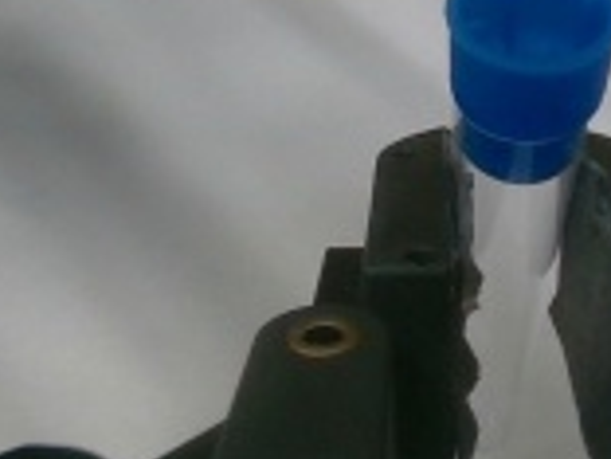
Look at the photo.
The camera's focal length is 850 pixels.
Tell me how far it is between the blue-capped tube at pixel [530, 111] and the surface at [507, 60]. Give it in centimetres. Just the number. 0.6
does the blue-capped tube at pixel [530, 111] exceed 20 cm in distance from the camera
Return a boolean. false
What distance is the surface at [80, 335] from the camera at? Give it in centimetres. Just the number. 24.3
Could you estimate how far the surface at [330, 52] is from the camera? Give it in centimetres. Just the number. 29.8
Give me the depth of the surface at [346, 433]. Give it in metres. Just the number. 0.062
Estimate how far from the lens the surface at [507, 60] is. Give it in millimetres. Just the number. 67
